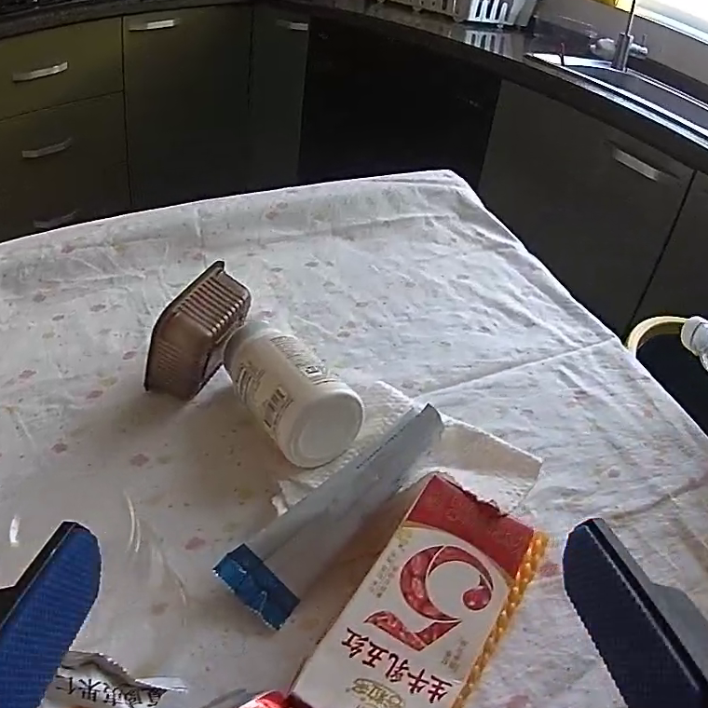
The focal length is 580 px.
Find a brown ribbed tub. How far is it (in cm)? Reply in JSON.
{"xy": [196, 342], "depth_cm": 29.2}
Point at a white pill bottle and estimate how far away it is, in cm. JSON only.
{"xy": [298, 393], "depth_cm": 27.3}
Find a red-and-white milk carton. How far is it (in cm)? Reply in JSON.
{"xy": [424, 626], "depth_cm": 19.2}
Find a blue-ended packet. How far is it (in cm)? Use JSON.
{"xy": [321, 519], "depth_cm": 24.6}
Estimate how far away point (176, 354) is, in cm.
29.7
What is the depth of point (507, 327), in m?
0.412
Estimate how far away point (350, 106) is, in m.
1.269
